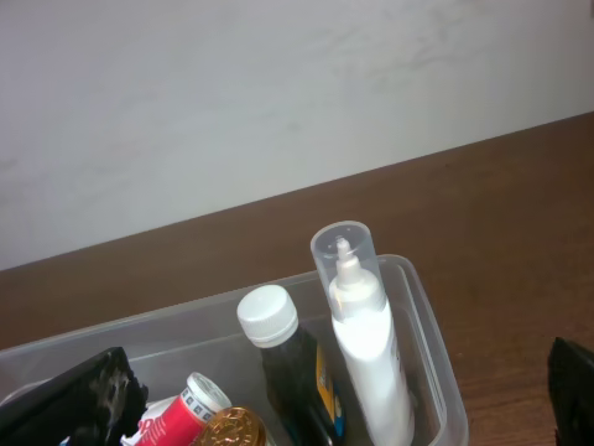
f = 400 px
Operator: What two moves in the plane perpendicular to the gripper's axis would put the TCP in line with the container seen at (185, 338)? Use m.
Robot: Left 0.097 meters, down 0.119 meters.
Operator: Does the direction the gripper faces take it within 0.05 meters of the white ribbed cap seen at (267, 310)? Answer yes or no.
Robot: No.
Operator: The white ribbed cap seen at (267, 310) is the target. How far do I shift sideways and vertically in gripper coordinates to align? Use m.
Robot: Left 0.030 meters, down 0.060 meters.
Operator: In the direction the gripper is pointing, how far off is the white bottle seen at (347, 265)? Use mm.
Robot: Around 96 millimeters.
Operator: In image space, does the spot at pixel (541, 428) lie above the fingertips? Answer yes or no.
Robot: No.
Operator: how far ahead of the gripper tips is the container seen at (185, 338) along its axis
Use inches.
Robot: Around 5.8 inches.
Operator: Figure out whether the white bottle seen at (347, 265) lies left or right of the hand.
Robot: Right.
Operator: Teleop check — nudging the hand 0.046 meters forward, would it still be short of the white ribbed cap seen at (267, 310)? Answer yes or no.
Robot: Yes.
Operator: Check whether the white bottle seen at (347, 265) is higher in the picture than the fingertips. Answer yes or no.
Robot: Yes.
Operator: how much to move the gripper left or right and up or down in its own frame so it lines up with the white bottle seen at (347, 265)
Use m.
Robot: Right 0.011 meters, down 0.029 meters.
